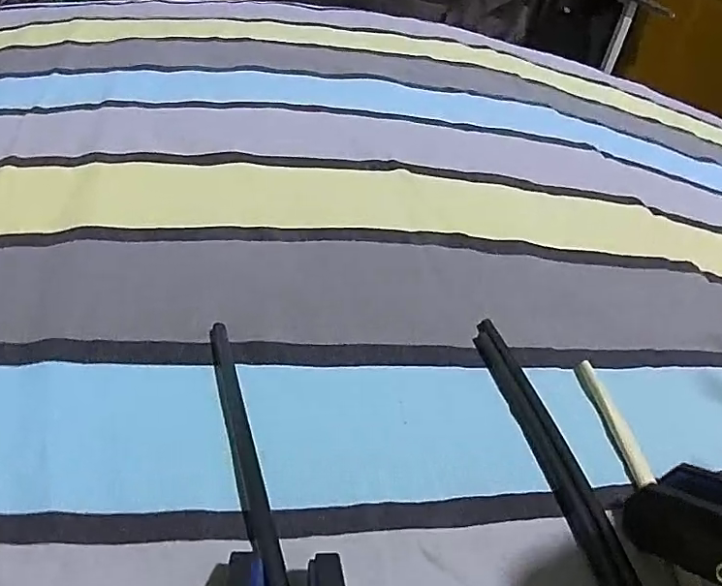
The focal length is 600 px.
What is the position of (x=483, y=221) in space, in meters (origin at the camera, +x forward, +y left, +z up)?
(0.237, -0.049, 0.030)

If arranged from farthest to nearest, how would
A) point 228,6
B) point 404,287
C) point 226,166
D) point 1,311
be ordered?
point 228,6
point 226,166
point 404,287
point 1,311

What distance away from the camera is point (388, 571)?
124 millimetres

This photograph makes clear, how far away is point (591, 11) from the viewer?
4.409 ft

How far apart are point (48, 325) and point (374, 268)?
10.5 cm

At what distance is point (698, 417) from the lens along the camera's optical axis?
0.186 m

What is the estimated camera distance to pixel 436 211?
23.4 cm

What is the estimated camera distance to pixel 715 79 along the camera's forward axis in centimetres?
140.8

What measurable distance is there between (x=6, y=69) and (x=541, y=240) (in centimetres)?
29.3

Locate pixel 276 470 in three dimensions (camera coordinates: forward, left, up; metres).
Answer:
(0.137, 0.020, -0.042)

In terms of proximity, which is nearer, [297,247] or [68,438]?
[68,438]

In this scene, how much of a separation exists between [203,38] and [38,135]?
0.152 metres

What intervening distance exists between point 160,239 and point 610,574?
0.169 meters

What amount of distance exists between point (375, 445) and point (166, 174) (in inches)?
5.30

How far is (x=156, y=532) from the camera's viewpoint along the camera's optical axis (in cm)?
11.8

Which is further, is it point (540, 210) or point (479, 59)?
point (479, 59)

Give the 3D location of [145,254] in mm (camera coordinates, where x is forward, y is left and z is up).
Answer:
(183, 68, 14)

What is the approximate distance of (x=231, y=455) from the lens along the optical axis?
5.40 inches

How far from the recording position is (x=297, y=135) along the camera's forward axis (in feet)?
0.851

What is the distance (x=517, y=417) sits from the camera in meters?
0.167

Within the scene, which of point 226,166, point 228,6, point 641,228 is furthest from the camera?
point 228,6

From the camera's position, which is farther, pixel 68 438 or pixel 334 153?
pixel 334 153

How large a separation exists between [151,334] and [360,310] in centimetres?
6.3
